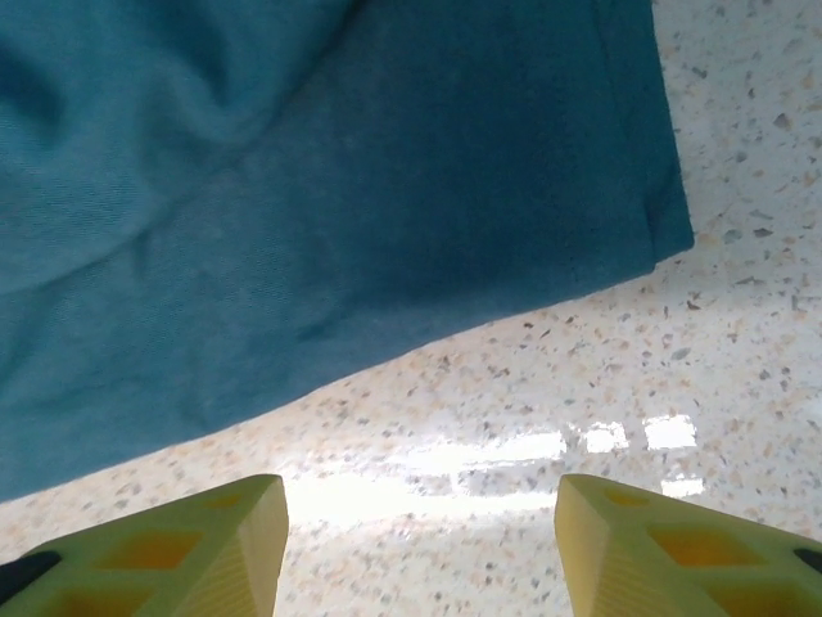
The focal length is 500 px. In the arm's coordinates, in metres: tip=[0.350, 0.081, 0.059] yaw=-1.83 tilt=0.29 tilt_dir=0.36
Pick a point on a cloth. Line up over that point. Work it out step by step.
Cloth: at (263, 196)
Where the gripper would land: (450, 397)
Gap right in the picture ≈ -0.051 m
Gap up in the picture ≈ 0.056 m
Picture right, in the arm's axes = (cos(yaw), sin(yaw)) = (cos(-1.83), sin(-1.83)) = (-0.256, -0.967)
Picture up, in the arm's axes = (-sin(yaw), cos(yaw)) = (0.967, -0.256)
Move = gap right × picture right + gap up × picture up = -0.051 × (-0.256, -0.967) + 0.056 × (0.967, -0.256) = (0.067, 0.035) m
Target = tip + move = (0.350, 0.081) + (0.067, 0.035) = (0.417, 0.116) m
Length of the move = √(0.067² + 0.035²) = 0.076 m
Lined up before the move (within 0.02 m)? 0.076 ≥ 0.02, so no
